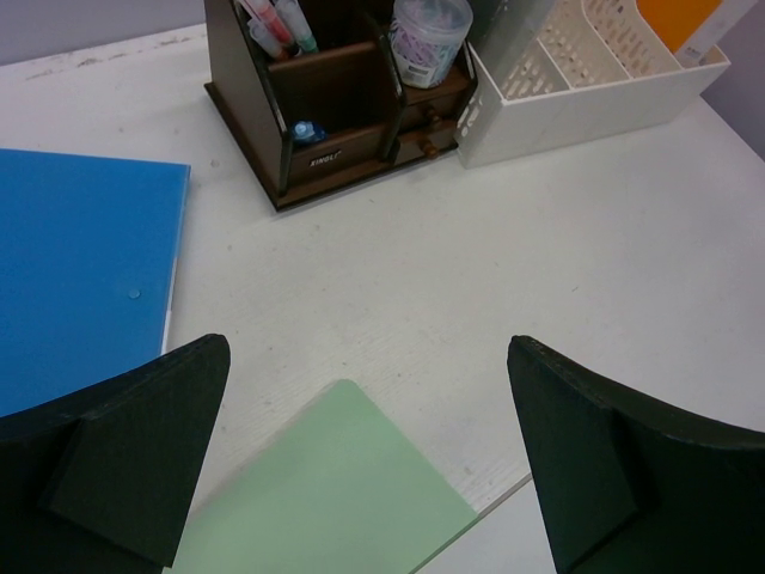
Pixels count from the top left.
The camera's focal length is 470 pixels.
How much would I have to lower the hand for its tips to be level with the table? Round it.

The tips are 0.21 meters up.

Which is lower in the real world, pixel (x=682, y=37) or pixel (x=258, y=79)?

It's pixel (x=682, y=37).

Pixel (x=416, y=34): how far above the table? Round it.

Its height is 0.13 meters.

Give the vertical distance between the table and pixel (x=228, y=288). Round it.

It's 0.00 meters up.

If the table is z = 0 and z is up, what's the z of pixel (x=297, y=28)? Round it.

Its height is 0.12 meters.

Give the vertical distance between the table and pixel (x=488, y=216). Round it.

Its height is 0.00 meters.

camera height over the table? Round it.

It's 0.35 meters up.

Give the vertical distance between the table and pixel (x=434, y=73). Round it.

It's 0.10 meters up.

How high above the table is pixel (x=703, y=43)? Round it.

Its height is 0.09 meters.

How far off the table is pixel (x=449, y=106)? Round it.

It's 0.06 meters up.

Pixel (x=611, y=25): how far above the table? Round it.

It's 0.05 meters up.

